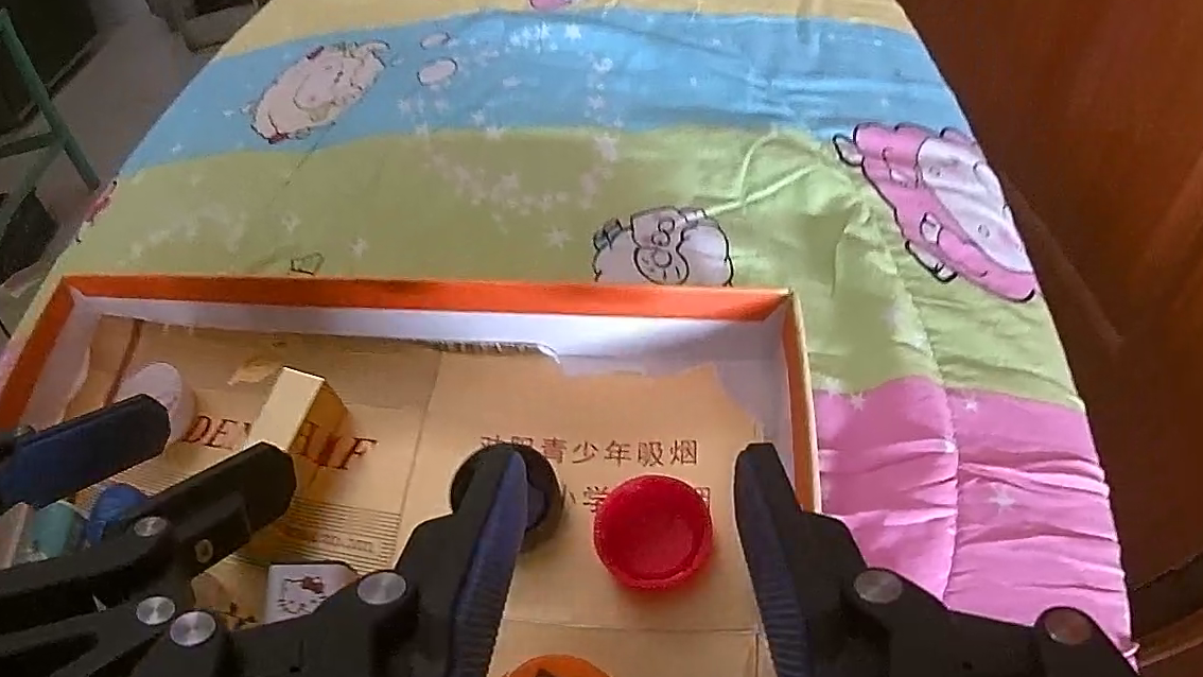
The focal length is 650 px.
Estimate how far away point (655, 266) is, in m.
0.234
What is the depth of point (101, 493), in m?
0.161
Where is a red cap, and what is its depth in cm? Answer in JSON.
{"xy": [650, 523], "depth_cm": 16.5}
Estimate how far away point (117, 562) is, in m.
0.078
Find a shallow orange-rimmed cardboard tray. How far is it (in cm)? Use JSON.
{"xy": [615, 379], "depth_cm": 20.0}
